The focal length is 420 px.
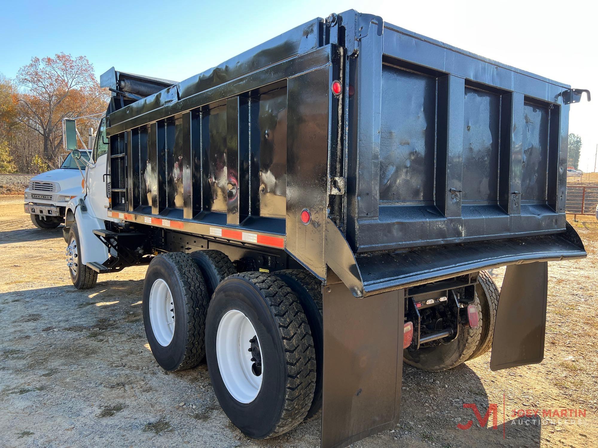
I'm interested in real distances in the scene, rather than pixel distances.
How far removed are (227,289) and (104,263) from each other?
4044 millimetres

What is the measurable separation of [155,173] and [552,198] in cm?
408

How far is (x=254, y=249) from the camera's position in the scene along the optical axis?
383cm

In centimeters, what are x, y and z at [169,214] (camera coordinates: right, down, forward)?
(-143, -10, 466)

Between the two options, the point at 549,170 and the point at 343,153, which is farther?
the point at 549,170

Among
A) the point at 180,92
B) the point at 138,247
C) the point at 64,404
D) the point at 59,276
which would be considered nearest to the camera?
the point at 64,404

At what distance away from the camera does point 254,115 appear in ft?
10.9

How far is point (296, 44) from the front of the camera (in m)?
2.73

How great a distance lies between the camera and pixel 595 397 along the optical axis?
368 centimetres

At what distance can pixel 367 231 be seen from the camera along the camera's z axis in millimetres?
2504

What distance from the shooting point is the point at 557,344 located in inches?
191

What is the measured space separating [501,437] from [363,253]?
1855mm

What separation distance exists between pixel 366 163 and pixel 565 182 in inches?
95.3

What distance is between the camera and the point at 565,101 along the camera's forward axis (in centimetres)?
381

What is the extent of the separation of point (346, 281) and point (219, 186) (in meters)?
1.84

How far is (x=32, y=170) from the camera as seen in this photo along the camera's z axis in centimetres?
4306

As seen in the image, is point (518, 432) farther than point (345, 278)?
Yes

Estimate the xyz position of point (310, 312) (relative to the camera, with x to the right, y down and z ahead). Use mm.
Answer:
(77, 595, 2838)

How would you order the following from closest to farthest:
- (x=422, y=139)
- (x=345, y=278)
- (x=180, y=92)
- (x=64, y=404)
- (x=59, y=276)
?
(x=345, y=278)
(x=422, y=139)
(x=64, y=404)
(x=180, y=92)
(x=59, y=276)

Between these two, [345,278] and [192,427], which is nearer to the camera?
[345,278]

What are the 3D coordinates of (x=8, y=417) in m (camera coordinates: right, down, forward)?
(-2.28, 1.52, 3.31)

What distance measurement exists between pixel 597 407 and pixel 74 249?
7436 mm

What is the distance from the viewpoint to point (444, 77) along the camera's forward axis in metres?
2.98
